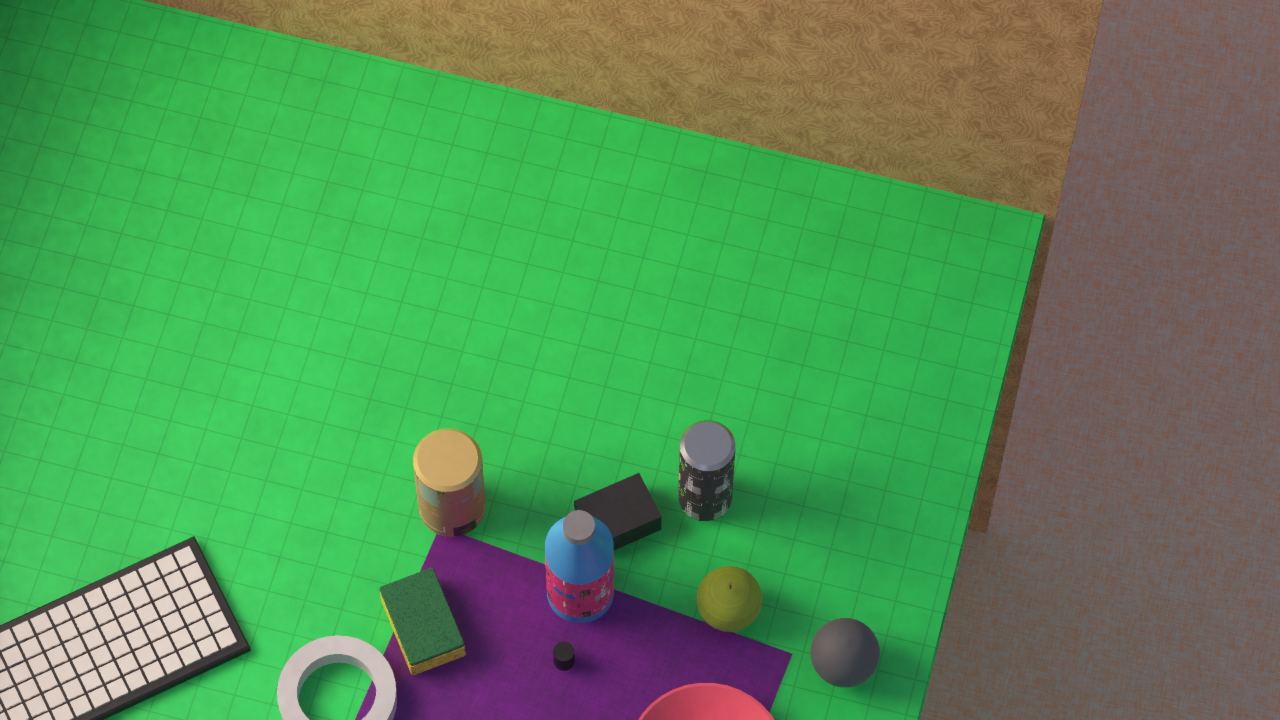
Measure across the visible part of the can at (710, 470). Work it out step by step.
Real size ≈ 5.2 cm
Edge pixels: (679, 468), (733, 472)
Size in the image = sqrt((733 - 679)^2 + (472 - 468)^2) = 54 px
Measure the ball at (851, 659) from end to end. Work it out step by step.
Real size ≈ 6.5 cm
Edge pixels: (820, 628), (869, 677)
Size in the image = sqrt((869 - 820)^2 + (677 - 628)^2) = 69 px
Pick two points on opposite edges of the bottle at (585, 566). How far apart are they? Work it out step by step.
Real size ≈ 6.3 cm
Edge pixels: (546, 566), (613, 566)
Size in the image = 613 - 546 = 67 px
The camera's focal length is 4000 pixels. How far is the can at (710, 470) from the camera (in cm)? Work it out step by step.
Distance from the camera = focal length * real size / size in the image = 4000 * 5.2 / 54 = 385.2 cm
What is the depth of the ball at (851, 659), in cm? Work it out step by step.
Distance from the camera = focal length * real size / size in the image = 4000 * 6.5 / 69 = 376.8 cm
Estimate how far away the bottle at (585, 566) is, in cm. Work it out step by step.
Distance from the camera = focal length * real size / size in the image = 4000 * 6.3 / 67 = 376.1 cm
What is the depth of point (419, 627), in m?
3.837
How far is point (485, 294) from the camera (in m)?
4.023
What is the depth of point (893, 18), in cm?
379.1
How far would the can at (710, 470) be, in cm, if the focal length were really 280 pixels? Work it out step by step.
Distance from the camera = focal length * real size / size in the image = 280 * 5.2 / 54 = 27.0 cm
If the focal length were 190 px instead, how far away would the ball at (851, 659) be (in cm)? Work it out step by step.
Distance from the camera = focal length * real size / size in the image = 190 * 6.5 / 69 = 17.9 cm
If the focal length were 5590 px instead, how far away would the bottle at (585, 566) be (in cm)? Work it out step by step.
Distance from the camera = focal length * real size / size in the image = 5590 * 6.3 / 67 = 525.6 cm
